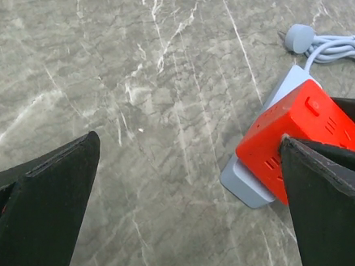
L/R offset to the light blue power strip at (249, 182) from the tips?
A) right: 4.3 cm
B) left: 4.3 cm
A)
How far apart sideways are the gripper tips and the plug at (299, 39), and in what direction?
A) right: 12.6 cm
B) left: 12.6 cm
A)
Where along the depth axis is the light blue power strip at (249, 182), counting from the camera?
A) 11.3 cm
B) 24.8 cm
B)
